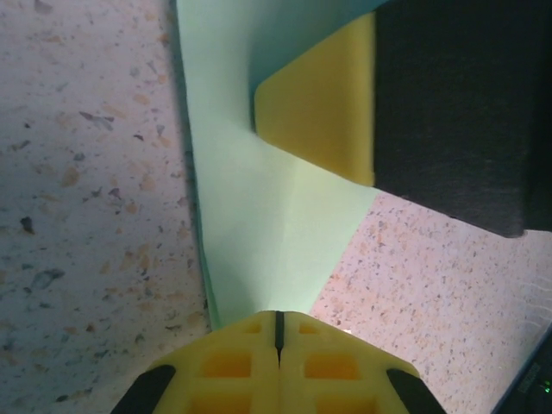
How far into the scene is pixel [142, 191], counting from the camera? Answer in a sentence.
Relative to the camera, pixel [142, 191] sits at a depth of 81mm.

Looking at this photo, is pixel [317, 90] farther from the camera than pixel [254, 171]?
No.

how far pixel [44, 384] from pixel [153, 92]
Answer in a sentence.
The segment joining pixel [44, 384] and pixel [153, 92] has a length of 70mm.

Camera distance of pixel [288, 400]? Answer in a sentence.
The distance between the lens and pixel [288, 400] is 53mm.

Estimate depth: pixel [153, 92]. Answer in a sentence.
The distance between the camera and pixel [153, 92] comes out to 80mm.

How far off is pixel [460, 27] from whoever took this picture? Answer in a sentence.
From where the picture was taken, pixel [460, 27] is about 62mm away.

